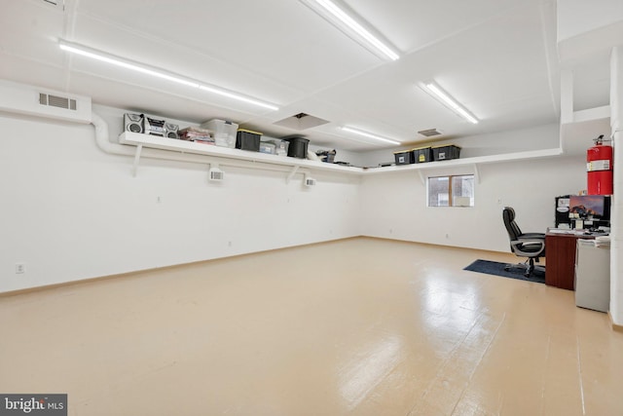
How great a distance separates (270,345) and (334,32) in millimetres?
2834

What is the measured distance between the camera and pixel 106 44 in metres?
2.62

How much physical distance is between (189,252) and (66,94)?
119 inches

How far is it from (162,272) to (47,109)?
281cm

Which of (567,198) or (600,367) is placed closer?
(600,367)

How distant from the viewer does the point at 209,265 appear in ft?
16.5

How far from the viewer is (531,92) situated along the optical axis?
3793 mm

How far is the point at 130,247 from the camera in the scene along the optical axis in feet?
14.5

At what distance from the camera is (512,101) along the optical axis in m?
4.18

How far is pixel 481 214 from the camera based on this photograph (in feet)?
21.0

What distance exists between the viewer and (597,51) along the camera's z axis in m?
2.37

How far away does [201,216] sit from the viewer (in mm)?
5254

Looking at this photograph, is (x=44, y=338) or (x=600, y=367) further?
(x=44, y=338)

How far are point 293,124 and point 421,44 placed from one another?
127 inches

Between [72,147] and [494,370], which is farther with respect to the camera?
[72,147]

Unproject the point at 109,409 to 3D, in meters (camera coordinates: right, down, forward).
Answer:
(-1.19, 1.19, 1.55)

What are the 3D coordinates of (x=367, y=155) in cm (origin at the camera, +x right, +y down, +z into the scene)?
(185, -174, 872)

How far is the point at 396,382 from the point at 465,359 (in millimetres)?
680

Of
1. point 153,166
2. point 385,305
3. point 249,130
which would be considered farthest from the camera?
point 249,130

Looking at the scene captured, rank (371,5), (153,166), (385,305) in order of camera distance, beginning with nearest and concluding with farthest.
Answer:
(371,5), (385,305), (153,166)

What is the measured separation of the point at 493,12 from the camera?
2.17m

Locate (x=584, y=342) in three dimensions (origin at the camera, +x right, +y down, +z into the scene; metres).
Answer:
(2.40, 1.18, 2.32)

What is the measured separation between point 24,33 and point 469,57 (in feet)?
14.3
